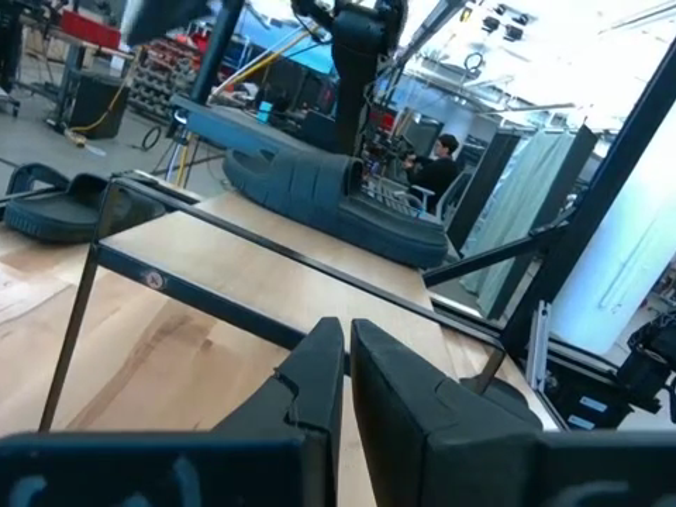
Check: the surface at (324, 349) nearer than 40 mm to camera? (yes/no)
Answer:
no
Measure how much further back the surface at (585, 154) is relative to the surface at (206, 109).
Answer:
2091 mm
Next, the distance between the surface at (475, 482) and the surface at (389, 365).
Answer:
31 mm
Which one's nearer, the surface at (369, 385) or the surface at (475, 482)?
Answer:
the surface at (475, 482)
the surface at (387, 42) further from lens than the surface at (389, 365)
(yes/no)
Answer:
yes
